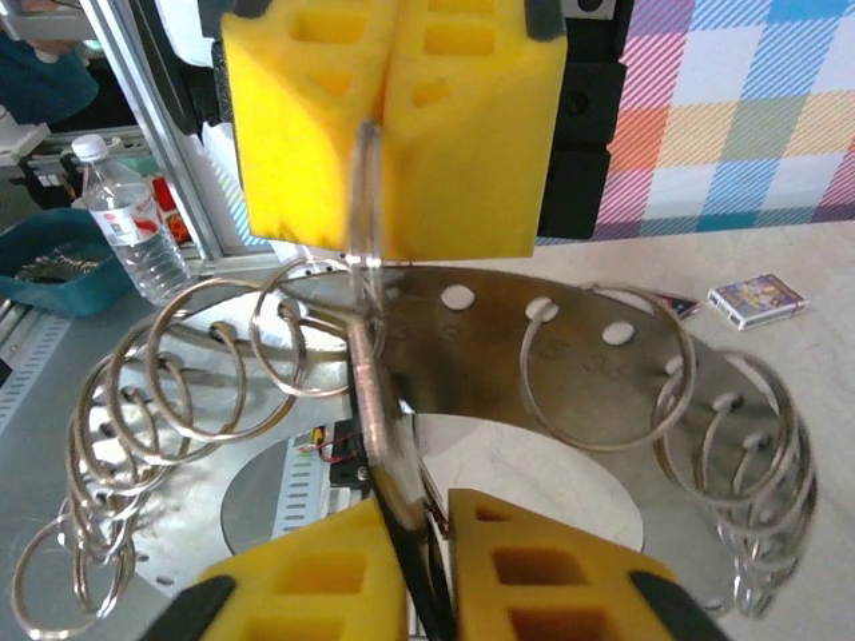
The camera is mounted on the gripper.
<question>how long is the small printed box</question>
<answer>Around 9.1 centimetres long.</answer>
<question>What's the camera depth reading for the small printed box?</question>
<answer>It's about 60.7 centimetres away.</answer>
